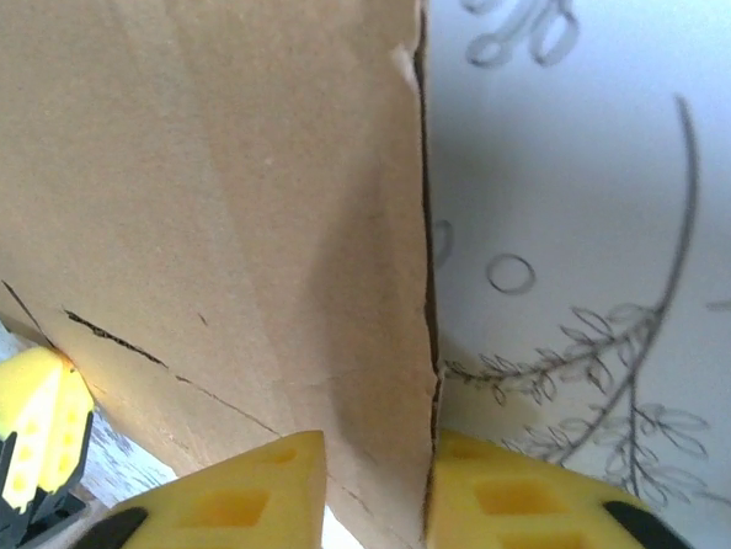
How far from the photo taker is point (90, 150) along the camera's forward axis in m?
0.096

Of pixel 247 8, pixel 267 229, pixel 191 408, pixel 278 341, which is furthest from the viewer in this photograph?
pixel 191 408

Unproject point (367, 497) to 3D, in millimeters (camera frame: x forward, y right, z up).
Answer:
(116, 0, -54)

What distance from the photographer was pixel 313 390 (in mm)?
101

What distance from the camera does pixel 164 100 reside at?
74mm

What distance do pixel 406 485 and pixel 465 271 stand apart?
0.057 m

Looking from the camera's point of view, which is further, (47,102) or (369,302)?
(47,102)

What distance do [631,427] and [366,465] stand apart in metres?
0.059

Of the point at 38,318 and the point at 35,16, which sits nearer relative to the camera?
the point at 35,16

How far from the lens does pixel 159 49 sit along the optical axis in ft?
0.224

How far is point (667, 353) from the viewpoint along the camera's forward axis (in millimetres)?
55

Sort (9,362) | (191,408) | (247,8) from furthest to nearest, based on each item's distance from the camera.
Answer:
(9,362)
(191,408)
(247,8)

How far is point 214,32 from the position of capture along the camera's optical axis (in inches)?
2.40

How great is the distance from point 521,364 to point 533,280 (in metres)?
0.016

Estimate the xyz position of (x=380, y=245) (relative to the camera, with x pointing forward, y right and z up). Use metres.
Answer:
(0.067, 0.002, 0.004)

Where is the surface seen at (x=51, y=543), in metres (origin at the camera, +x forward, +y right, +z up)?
(0.248, -0.163, -0.139)

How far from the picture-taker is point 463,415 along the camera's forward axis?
8.4 centimetres

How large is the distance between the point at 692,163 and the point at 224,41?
5.5 centimetres

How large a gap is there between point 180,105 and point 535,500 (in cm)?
8.0

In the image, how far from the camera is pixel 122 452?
0.304m

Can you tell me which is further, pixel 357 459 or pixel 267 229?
pixel 357 459

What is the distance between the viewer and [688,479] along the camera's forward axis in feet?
0.211
